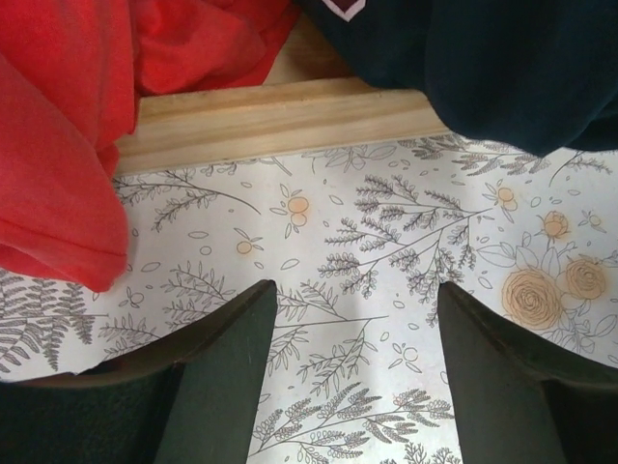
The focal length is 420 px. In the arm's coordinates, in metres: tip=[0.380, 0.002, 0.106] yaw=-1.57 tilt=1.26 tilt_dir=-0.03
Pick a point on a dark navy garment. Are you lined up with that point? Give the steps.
Dark navy garment: at (580, 68)
Spot straight below the gripper: (340, 333)
Offset right in the image ≈ 0.055 m
Offset up in the image ≈ 0.048 m
Image right, in the arm's axes = (cos(yaw), sin(yaw)) = (cos(-1.57), sin(-1.57)) = (0.001, -1.000)
Image up, in the arm's axes = (-sin(yaw), cos(yaw)) = (1.000, 0.001)
Move = offset right · image right + offset up · image up = 0.055 · (0.001, -1.000) + 0.048 · (1.000, 0.001) = (0.048, -0.055) m
Target = tip + move = (0.380, 0.002) + (0.048, -0.055) = (0.428, -0.053) m
Length of the move = √(0.048² + (-0.055)²) = 0.073 m
Lined up (within 0.02 m)? 0.073 ≥ 0.02, so no
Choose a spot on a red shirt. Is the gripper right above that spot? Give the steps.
Red shirt: at (30, 145)
Spot straight below the gripper: (340, 333)
Offset right in the image ≈ -0.109 m
Offset up in the image ≈ 0.038 m
Image right, in the arm's axes = (cos(yaw), sin(yaw)) = (cos(-1.57), sin(-1.57)) = (0.001, -1.000)
Image up, in the arm's axes = (-sin(yaw), cos(yaw)) = (1.000, 0.001)
Move = offset right · image right + offset up · image up = -0.109 · (0.001, -1.000) + 0.038 · (1.000, 0.001) = (0.038, 0.109) m
Target = tip + move = (0.380, 0.002) + (0.038, 0.109) = (0.418, 0.111) m
Length of the move = √(0.038² + 0.109²) = 0.115 m
Lined up (within 0.02 m)? 0.115 ≥ 0.02, so no
